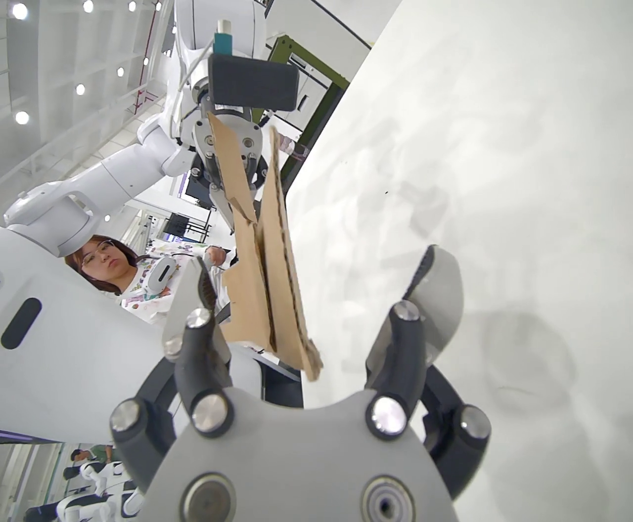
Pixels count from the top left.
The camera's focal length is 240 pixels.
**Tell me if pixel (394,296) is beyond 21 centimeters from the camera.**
Yes

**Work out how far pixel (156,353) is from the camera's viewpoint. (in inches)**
16.5 inches

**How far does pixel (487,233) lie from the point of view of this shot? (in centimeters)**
21.1 centimeters

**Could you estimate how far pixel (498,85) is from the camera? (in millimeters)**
235 millimeters

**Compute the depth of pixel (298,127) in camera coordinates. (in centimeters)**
158.3 centimeters

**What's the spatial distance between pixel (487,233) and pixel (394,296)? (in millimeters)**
122 millimeters

